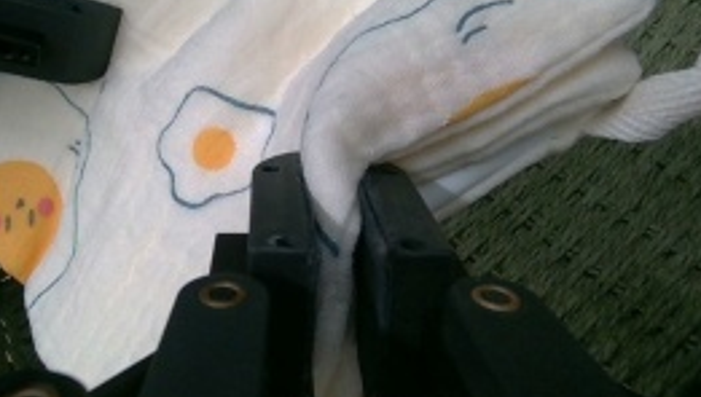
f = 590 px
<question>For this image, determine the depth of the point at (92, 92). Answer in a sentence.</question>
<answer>In camera coordinates, the point at (92, 92) has a depth of 15.0 centimeters.</answer>
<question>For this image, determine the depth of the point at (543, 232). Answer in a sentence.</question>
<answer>In camera coordinates, the point at (543, 232) has a depth of 24.1 centimeters.</answer>
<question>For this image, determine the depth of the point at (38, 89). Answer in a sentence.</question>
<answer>In camera coordinates, the point at (38, 89) has a depth of 15.4 centimeters.</answer>
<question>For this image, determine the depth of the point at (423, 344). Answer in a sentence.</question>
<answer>In camera coordinates, the point at (423, 344) has a depth of 7.7 centimeters.</answer>
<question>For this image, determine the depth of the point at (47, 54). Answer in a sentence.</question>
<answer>In camera coordinates, the point at (47, 54) has a depth of 13.8 centimeters.</answer>
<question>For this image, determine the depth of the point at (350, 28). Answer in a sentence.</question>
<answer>In camera coordinates, the point at (350, 28) has a depth of 10.6 centimeters.</answer>
